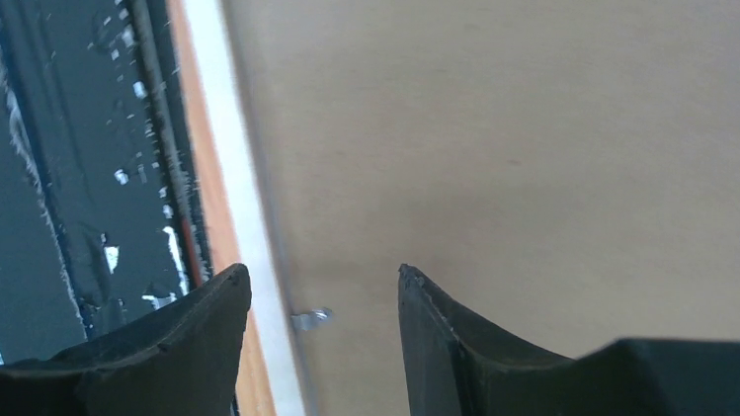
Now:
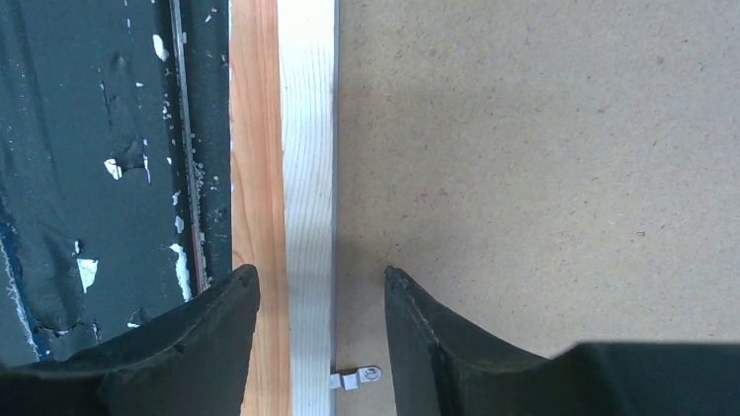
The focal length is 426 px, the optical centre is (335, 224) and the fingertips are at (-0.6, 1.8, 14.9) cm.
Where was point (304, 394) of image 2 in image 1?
[270, 337]
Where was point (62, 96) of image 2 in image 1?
[86, 131]
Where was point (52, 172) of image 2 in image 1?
[85, 184]
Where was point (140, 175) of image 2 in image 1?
[139, 178]
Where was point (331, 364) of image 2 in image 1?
[288, 308]
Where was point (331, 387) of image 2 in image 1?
[291, 329]
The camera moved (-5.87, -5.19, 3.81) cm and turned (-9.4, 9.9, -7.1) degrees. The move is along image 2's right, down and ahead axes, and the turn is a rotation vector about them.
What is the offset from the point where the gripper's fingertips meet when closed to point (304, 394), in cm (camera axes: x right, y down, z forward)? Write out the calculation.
Same point in image 1: (270, 337)
Lens distortion: small
Without the rotation = (270, 337) rotated by (9.4, -9.9, 7.1) degrees = (185, 254)
Shift in y = 254 - 394 = -140 px
Pixels from centre = 254 - 224 = 30 px
Depth = (focal length × move down - pixels from centre × move ahead) / shift = (426 × (-5.19) - 30 × 3.81) / (-140) = (-2210.94 - 114.3) / (-140) = -2325.24 / (-140) = 16.6 cm
Right of the camera = (x - centre x) × depth / focal length = (304 - 335) × 16.6 / 426 = -1.2 cm
Down from the camera = (y - centre y) × depth / focal length = (394 - 224) × 16.6 / 426 = 6.6 cm
Offset = (right, down, depth) - fingertips = (-1.2, 6.6, 16.6) - (-0.6, 1.8, 14.9) = (-0.6, 4.8, 1.7) cm
Would closing now pinch that exact spot? no
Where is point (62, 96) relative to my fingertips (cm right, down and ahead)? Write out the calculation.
Same point in image 1: (86, 131)
Lens distortion: small
Without the rotation = (86, 131) rotated by (9.4, -9.9, 7.1) degrees = (-24, -6)
Shift in y = -6 - 96 = -102 px
Pixels from centre = -6 - 224 = -230 px
Depth = (focal length × move down - pixels from centre × move ahead) / shift = (426 × (-5.19) - (-230) × 3.81) / (-102) = (-2210.94 - (-876.3)) / (-102) = -1334.64 / (-102) = 13.1 cm
Right of the camera = (x - centre x) × depth / focal length = (62 - 335) × 13.1 / 426 = -8.4 cm
Down from the camera = (y - centre y) × depth / focal length = (96 - 224) × 13.1 / 426 = -3.9 cm
Offset = (right, down, depth) - fingertips = (-8.4, -3.9, 13.1) - (-0.6, 1.8, 14.9) = (-7.8, -5.7, -1.8) cm
Would closing now pinch that exact spot? no
